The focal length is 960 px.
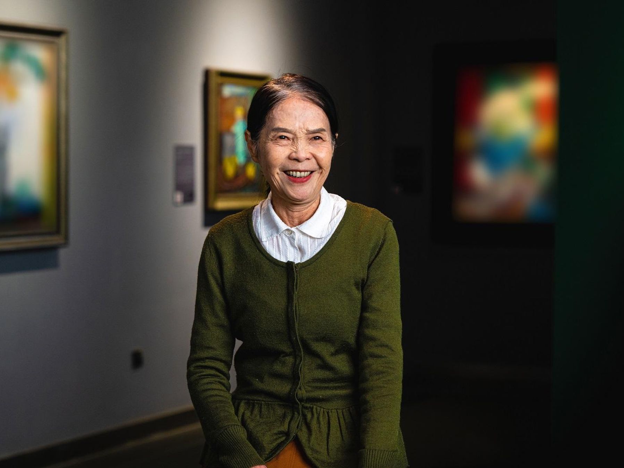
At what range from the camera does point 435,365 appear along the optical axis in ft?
23.3

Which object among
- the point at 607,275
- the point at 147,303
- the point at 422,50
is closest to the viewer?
the point at 607,275

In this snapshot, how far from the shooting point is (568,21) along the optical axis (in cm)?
342

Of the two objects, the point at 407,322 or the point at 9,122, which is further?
the point at 407,322

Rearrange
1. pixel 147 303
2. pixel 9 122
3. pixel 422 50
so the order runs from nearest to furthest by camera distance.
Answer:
1. pixel 9 122
2. pixel 147 303
3. pixel 422 50

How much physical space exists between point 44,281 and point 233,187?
1494mm

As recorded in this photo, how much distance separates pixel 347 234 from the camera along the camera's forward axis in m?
1.94

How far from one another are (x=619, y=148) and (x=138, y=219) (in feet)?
9.50

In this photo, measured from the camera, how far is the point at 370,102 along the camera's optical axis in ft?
23.6

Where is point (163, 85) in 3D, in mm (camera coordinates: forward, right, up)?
(5434, -844, 846)

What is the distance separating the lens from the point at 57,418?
4.93m

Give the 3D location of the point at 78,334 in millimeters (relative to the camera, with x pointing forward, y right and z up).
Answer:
(5018, -1227, -528)

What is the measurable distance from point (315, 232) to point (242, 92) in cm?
406

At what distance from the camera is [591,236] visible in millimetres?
3359

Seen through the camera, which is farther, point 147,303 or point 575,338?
point 147,303

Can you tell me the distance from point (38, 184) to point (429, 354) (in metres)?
3.48

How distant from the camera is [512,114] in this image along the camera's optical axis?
6.86m

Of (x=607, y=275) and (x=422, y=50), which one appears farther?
(x=422, y=50)

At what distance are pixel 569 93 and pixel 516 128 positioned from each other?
11.4 ft

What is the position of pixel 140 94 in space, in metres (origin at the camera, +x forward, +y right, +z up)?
(5.30, -0.95, 0.78)

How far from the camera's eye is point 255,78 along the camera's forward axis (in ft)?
19.5

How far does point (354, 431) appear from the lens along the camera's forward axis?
6.21ft

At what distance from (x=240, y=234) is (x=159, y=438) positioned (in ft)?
12.6
